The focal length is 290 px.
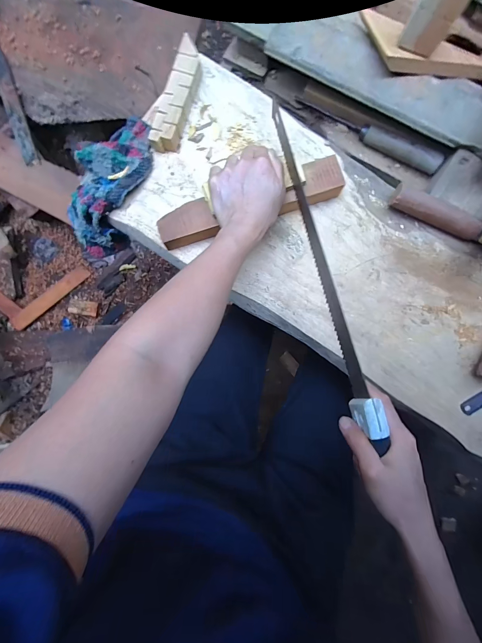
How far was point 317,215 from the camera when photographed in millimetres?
427

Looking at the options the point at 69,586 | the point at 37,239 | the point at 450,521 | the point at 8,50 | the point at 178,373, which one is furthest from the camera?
the point at 37,239

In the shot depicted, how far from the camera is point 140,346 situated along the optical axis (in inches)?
8.27

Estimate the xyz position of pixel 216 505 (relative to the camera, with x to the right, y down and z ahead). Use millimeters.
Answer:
(-29, 219, 346)

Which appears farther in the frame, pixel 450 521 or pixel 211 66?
pixel 450 521

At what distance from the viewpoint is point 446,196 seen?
40.8 cm

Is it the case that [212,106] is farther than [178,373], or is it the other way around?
[212,106]

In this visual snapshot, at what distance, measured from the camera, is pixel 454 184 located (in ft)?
1.324

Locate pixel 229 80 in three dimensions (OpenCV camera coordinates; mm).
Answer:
(-18, -377, 456)

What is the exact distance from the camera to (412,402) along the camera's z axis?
0.399 meters

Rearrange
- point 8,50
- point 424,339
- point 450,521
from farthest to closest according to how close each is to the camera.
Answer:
point 450,521 > point 8,50 > point 424,339

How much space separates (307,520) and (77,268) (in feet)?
3.720

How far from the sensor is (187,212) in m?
0.406

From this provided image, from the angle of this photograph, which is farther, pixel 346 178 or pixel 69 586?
pixel 346 178

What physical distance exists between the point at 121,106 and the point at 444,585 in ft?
3.614

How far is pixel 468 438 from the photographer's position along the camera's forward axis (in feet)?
1.301

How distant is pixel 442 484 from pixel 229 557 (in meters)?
1.068

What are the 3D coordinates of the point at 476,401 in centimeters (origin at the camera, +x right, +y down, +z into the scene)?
(32.0, 10.8, 39.6)

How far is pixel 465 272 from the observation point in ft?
1.361

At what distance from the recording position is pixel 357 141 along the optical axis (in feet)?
1.498

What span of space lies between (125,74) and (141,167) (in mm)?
608

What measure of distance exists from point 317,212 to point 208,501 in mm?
412

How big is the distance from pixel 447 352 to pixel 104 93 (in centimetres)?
102.4
